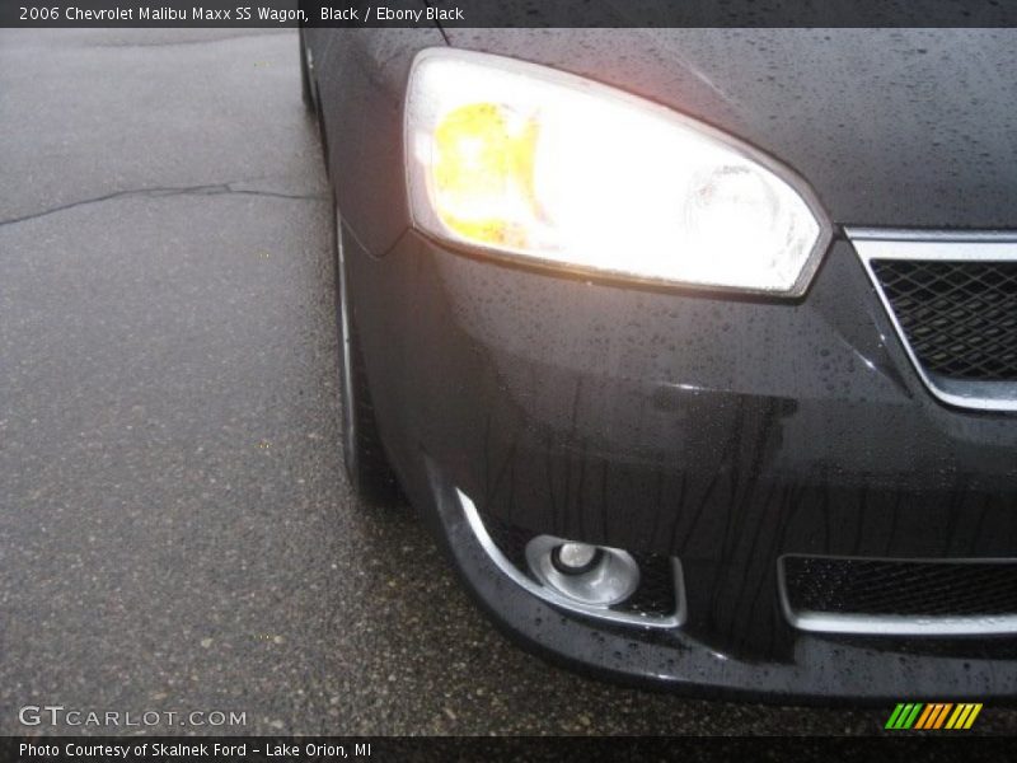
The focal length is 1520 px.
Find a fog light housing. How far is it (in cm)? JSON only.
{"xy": [582, 570], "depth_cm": 163.5}
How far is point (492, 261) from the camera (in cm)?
151.1
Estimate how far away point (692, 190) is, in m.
1.528
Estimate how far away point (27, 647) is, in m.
1.897
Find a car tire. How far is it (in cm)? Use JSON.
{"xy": [357, 401], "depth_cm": 200.4}
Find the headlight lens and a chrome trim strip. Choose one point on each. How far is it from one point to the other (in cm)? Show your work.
Headlight lens: at (600, 179), depth ≈ 153.2 cm
Chrome trim strip: at (562, 600), depth ≈ 161.7 cm
Offset across the image ≈ 43.9 cm
Depth offset = 161.7 − 153.2 = 8.5 cm
Distance = √(offset across the image² + depth offset²) = √(43.9² + 8.5²) = 44.7 cm
